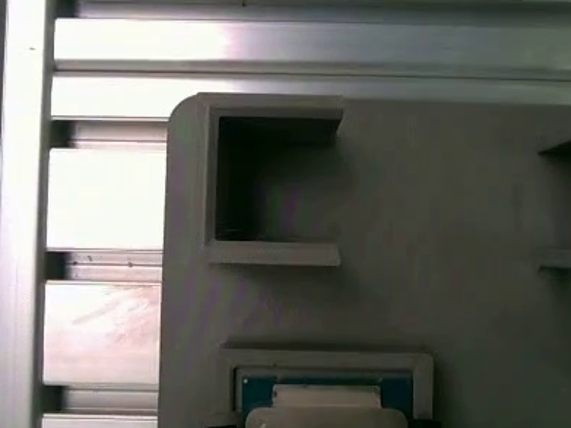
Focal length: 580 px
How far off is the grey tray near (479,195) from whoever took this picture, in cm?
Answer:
~16.9 cm
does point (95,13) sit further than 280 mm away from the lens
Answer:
no
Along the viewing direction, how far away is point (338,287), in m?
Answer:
~0.168 m
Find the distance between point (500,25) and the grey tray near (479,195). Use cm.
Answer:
~5.4 cm
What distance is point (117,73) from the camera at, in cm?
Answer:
~17.7 cm
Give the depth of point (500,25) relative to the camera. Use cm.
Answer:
~17.8 cm
